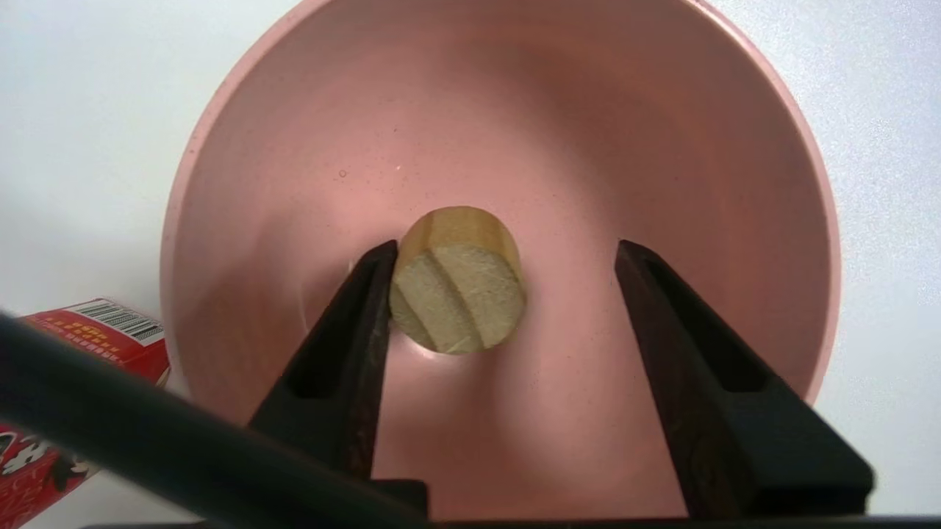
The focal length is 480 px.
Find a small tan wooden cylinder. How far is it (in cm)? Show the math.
Position in the image: (459, 292)
Edge pixels: (442, 209), (466, 351)
Size in the image = √((466 - 442)² + (351 - 209)²) = 144 px
Real size ≈ 4.0 cm
Depth = focal length × real size / size in the image = 480 × 4.0 / 144 = 13.3 cm
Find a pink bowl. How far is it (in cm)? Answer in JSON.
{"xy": [589, 116], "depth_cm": 14.1}
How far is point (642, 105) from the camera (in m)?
0.13
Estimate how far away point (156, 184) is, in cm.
17.2
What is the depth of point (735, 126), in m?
0.11
